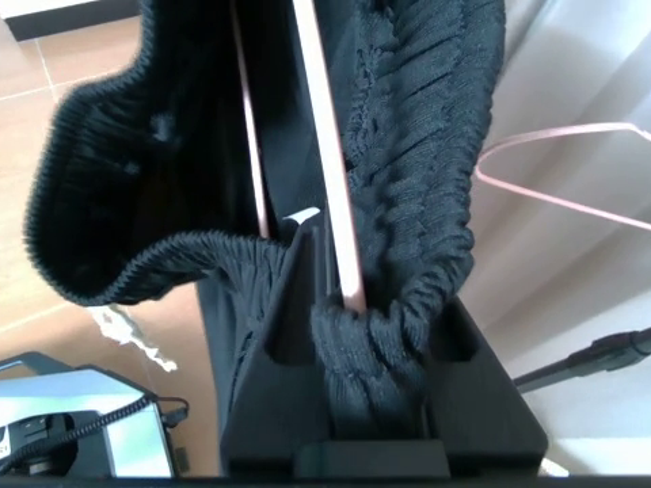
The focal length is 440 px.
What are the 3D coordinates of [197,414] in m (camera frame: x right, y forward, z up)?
(-0.314, 1.061, -0.415)

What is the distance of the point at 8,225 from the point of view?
47.11 inches

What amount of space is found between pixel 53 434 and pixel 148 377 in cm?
26.9

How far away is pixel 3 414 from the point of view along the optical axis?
0.819m

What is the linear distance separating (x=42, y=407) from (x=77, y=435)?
91 millimetres

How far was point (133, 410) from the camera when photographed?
85.7 cm

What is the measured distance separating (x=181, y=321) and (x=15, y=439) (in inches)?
16.86

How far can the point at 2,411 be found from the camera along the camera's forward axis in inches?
32.22

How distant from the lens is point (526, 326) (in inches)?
37.89

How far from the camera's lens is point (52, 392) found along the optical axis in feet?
2.793

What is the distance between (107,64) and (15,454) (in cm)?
123.7

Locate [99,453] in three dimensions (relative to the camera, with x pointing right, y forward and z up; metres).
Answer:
(-0.437, 0.834, -0.406)

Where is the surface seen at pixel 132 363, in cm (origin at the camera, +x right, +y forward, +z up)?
(-48.6, 108.9, -30.1)

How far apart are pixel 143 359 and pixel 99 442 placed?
0.273 metres

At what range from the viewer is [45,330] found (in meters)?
1.096

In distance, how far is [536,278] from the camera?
0.879 meters

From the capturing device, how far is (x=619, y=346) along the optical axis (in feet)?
1.401
